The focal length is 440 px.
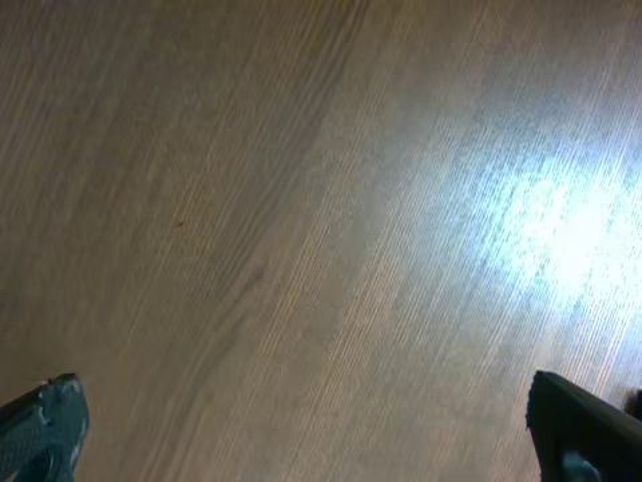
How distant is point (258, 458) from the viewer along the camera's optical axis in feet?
1.008

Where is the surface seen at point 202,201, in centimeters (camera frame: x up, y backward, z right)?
(2.7, -29.7, -8.2)

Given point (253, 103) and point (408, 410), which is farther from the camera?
point (408, 410)

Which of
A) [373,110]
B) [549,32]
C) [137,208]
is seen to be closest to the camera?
[137,208]

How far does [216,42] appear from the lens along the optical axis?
0.971 feet

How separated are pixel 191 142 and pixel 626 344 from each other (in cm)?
37.0

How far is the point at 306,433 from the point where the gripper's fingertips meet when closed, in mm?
242

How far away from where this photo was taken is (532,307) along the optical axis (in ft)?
1.121

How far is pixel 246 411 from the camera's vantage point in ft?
1.000

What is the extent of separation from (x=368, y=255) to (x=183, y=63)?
0.186 m

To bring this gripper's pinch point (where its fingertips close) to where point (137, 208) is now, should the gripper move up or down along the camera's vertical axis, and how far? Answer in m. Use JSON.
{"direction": "up", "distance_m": 0.057}

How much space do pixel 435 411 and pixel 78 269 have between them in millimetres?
276

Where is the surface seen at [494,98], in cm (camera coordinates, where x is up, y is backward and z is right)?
(10.7, -33.3, 13.0)

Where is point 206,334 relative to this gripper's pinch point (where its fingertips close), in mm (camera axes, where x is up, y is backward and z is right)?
(-30, -204, -74)

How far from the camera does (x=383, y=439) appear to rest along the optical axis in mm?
323

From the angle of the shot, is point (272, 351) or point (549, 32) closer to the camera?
point (272, 351)

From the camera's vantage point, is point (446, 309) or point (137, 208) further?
point (446, 309)

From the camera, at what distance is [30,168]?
276 millimetres

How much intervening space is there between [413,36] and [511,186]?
0.134m

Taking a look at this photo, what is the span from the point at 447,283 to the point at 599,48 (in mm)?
219

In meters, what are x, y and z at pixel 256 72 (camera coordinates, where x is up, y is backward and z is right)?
(0.118, -0.301, -0.046)

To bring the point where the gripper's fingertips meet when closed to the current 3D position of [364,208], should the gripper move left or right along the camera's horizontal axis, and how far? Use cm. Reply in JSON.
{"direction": "right", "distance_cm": 3.7}

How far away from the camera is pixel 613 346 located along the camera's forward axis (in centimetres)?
35.6

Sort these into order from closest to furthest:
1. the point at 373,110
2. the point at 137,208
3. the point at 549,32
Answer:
1. the point at 137,208
2. the point at 373,110
3. the point at 549,32

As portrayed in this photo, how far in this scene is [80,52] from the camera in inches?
11.04

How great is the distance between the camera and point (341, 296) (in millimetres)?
315

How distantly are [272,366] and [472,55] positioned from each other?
272 millimetres
